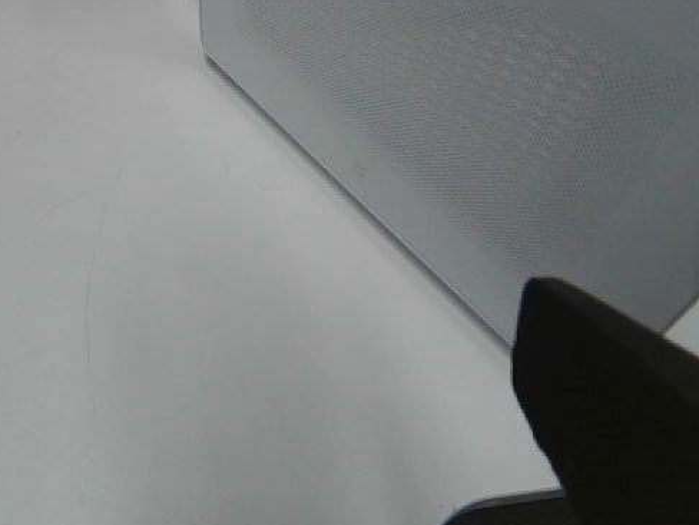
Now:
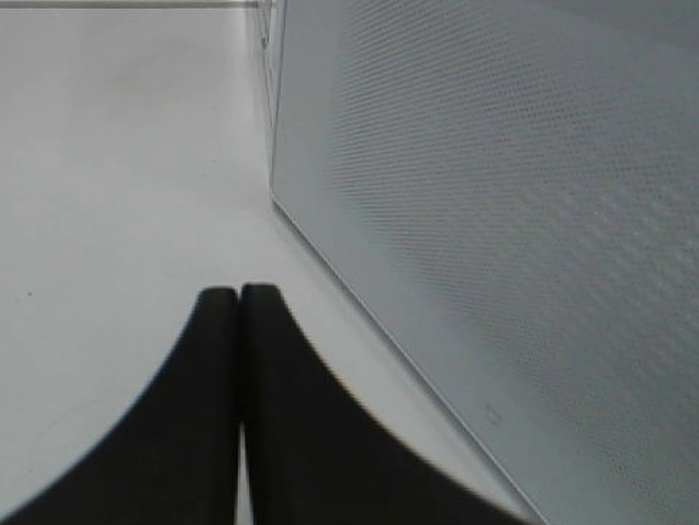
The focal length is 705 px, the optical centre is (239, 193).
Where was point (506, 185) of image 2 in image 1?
out of view
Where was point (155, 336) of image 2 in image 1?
[118, 154]
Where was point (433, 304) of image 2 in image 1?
[316, 102]
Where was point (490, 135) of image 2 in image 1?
out of view
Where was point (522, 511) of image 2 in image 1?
[383, 239]
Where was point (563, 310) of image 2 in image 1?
[386, 75]
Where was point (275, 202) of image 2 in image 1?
[206, 55]
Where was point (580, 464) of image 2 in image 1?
[409, 186]
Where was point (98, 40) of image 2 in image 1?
out of view
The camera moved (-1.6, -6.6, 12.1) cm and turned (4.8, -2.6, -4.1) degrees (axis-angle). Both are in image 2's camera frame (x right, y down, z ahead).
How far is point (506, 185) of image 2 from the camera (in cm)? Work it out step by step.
Same point in image 1: out of view, so can't triangulate
Estimated depth: about 25.2 cm
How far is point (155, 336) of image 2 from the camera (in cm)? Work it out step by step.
Same point in image 1: (118, 154)
Lens distortion: small
With the camera's turn undone = (118, 154) rotated by (-4.8, 2.6, 4.1) degrees = (152, 206)
Disparity in y = 206 - 336 = -130 px
Pixels from centre = 206 - 193 = 13 px
Depth = (focal length * move down - pixels from centre * move ahead) / disparity = (705 * (-6.6) - 13 * 12.1) / (-130) = (-4653 - 157.3) / (-130) = -4810.3 / (-130) = 37.0 cm
